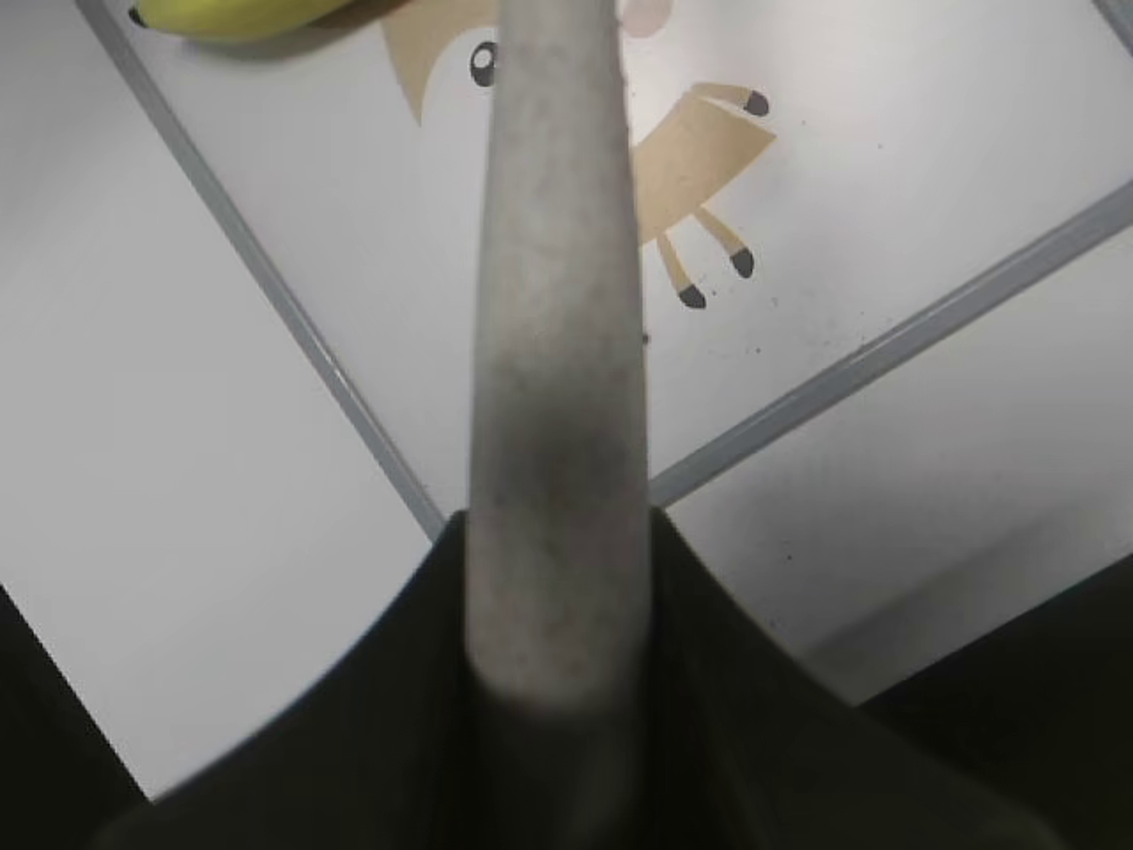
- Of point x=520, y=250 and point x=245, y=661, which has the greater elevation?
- point x=520, y=250
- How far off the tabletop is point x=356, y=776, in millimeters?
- 180 mm
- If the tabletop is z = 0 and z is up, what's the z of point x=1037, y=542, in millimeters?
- 0 mm
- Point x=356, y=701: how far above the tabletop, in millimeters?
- 171 mm
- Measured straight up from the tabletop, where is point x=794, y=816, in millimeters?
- 176 mm
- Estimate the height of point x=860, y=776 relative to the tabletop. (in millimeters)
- 170 mm
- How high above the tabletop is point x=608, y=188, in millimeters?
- 140 mm
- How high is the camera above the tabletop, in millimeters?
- 230 mm
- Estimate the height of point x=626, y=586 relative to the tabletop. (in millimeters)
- 149 mm
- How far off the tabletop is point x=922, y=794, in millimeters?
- 171 mm
